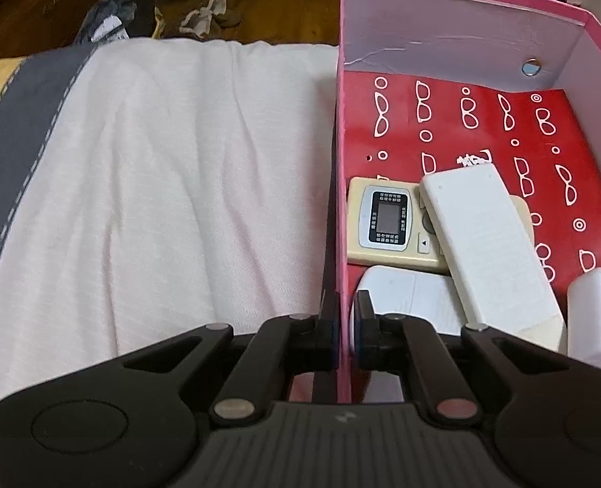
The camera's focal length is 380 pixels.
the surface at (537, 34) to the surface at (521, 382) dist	297 mm
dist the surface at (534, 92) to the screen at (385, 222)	192 mm
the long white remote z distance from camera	198 mm
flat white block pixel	(410, 298)
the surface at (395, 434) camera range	56 mm
